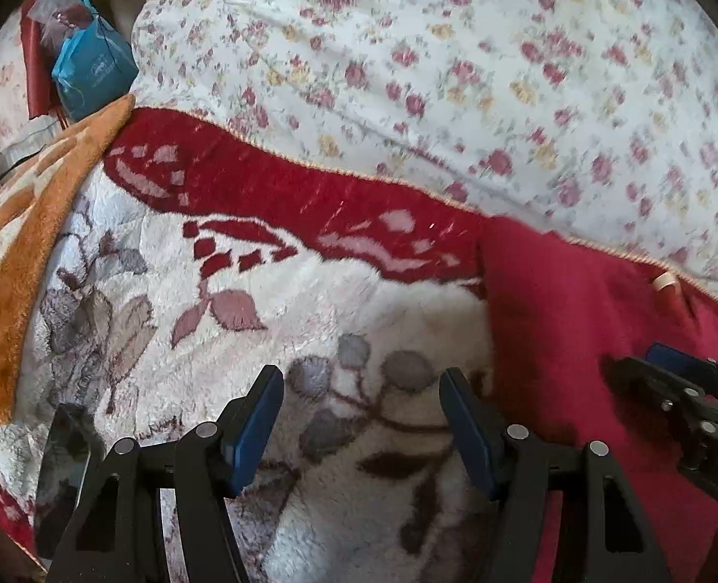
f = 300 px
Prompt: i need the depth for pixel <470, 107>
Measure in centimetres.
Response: 22.9 cm

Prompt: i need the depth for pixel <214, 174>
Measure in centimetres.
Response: 26.3 cm

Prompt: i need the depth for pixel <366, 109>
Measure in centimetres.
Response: 25.8 cm

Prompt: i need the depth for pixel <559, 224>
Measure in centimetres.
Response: 24.8 cm

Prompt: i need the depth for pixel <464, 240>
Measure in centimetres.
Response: 23.2 cm

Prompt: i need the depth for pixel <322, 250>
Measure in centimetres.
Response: 21.9 cm

